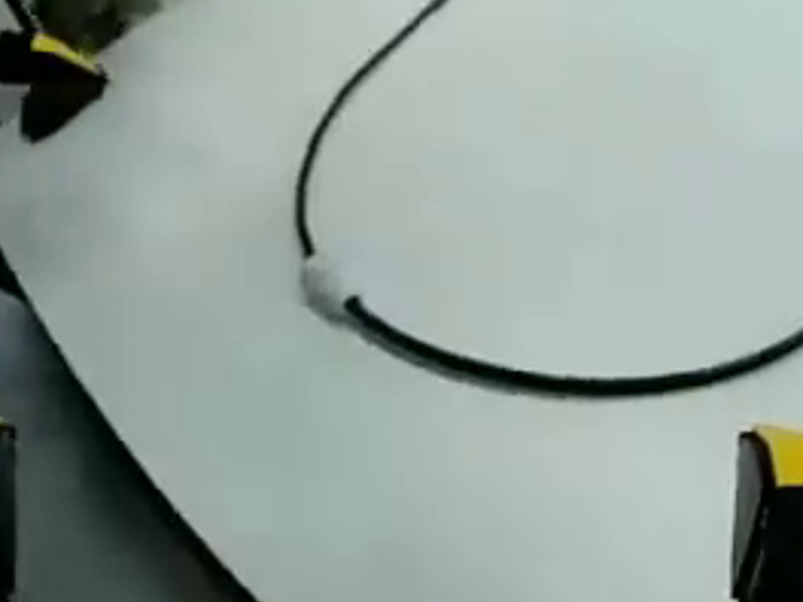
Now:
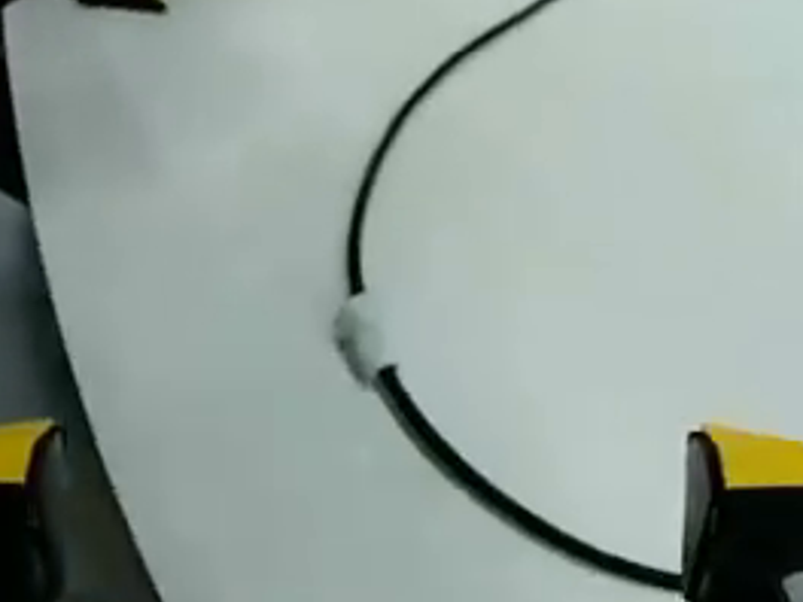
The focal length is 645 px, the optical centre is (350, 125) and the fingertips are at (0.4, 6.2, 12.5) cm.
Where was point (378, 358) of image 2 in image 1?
[341, 294]
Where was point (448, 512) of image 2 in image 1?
[437, 395]
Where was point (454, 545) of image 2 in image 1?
[453, 426]
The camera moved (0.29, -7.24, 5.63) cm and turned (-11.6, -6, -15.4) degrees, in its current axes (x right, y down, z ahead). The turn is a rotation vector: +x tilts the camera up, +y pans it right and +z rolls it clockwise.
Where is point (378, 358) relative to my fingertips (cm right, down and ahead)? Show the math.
Same point in image 1: (341, 294)
Lens distortion: small
Corrected for the turn = (341, 294) rotated by (11.6, 6, 15.4) degrees = (381, 162)
Parallax in y = 162 - 358 = -196 px
Pixels from centre = 162 - 125 = 37 px
Depth = (focal length * move down - pixels from centre * move ahead) / parallax = (645 * (-7.24) - 37 * 5.63) / (-196) = (-4669.8 - 208.31) / (-196) = -4878.11 / (-196) = 24.9 cm
Right of the camera ≈ 1.1 cm
Down from the camera ≈ 9.5 cm
Offset = (right, down, depth) - fingertips = (1.1, 9.5, 24.9) - (0.4, 6.2, 12.5) = (0.7, 3.3, 12.4) cm
Is that point where the fingertips would close? no
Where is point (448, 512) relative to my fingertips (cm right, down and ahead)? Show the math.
Same point in image 1: (437, 395)
Lens distortion: too large to triangulate
Estimated depth ≈ 20.2 cm
Right of the camera ≈ 3.6 cm
Down from the camera ≈ 14.1 cm
Offset = (right, down, depth) - fingertips = (3.6, 14.1, 20.2) - (0.4, 6.2, 12.5) = (3.2, 7.9, 7.7) cm
Is that point where the fingertips would close? no
